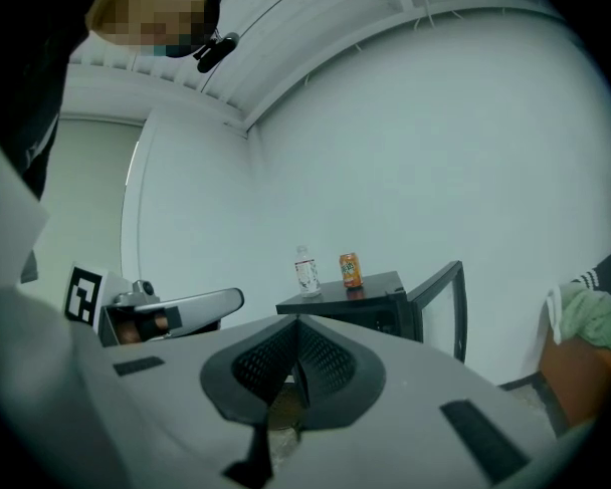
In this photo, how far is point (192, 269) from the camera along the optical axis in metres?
0.803

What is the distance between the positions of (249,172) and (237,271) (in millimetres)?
973

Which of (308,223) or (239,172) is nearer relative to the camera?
(308,223)

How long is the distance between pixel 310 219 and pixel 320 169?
372 mm

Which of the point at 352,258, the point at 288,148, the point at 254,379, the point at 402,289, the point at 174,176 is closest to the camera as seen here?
the point at 254,379

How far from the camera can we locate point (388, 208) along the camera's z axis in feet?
2.590

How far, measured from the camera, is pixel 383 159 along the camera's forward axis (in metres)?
0.782

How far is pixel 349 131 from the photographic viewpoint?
34.90 inches

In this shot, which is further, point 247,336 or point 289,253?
point 289,253

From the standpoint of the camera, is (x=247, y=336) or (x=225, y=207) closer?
(x=247, y=336)

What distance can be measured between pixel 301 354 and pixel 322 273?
957mm

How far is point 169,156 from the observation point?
773 millimetres

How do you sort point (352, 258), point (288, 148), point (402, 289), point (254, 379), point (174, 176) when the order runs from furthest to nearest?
point (288, 148) → point (174, 176) → point (352, 258) → point (402, 289) → point (254, 379)

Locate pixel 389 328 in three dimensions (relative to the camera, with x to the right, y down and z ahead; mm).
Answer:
(217, 217, 338)

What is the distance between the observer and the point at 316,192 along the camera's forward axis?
1.049 m

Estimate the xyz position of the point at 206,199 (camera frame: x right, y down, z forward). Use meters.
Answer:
(-0.726, -0.334, 0.976)

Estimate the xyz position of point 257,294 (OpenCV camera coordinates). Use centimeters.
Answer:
(-37.2, 39.6, 113.2)

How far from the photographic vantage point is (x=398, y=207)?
2.486 feet

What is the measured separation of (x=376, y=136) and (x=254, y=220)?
1125 millimetres

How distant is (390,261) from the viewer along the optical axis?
0.794 metres

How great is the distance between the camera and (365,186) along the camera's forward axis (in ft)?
2.819

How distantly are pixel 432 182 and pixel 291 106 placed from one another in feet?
4.517

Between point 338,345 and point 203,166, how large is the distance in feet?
4.636
